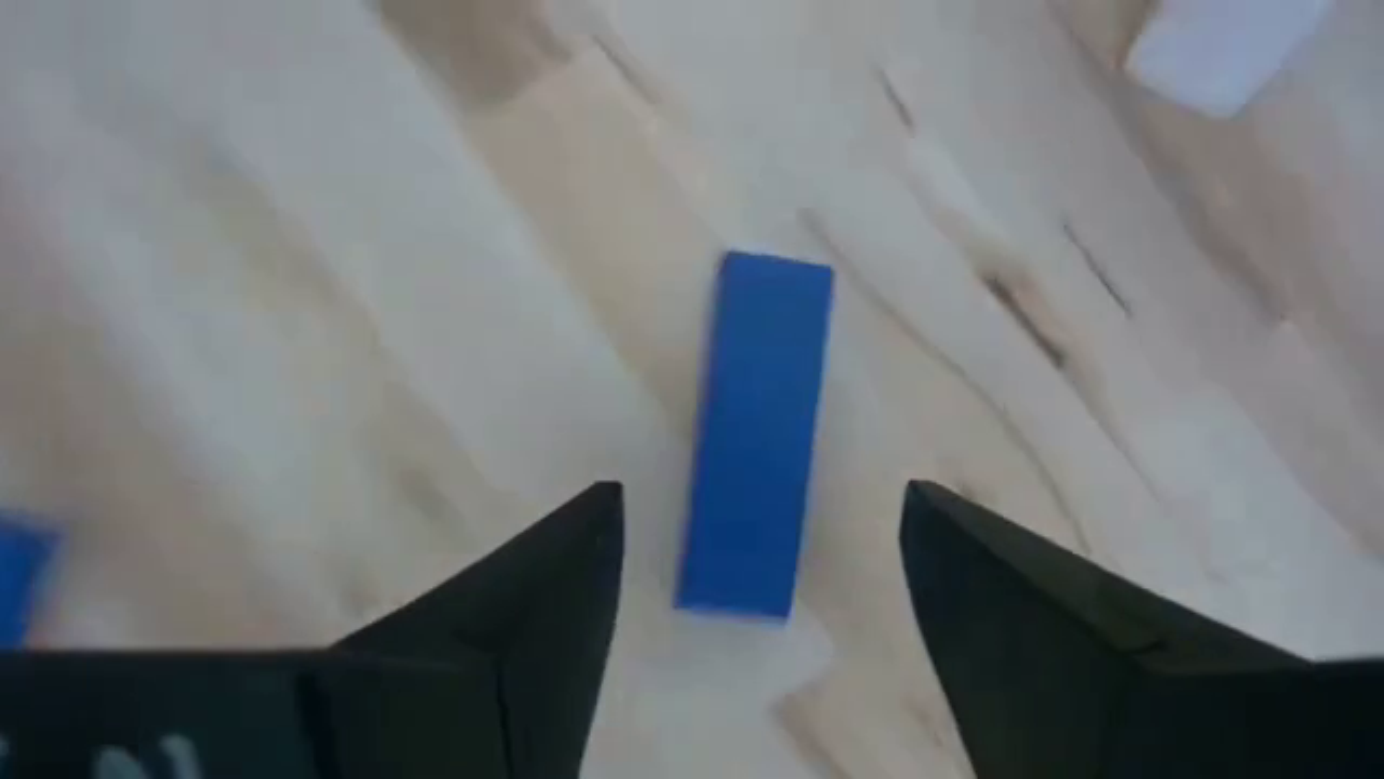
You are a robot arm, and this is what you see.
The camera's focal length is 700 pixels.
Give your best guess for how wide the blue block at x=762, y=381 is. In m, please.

0.023m.

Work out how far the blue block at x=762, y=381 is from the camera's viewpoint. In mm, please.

149mm.

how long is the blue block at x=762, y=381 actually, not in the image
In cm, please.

7.7cm.

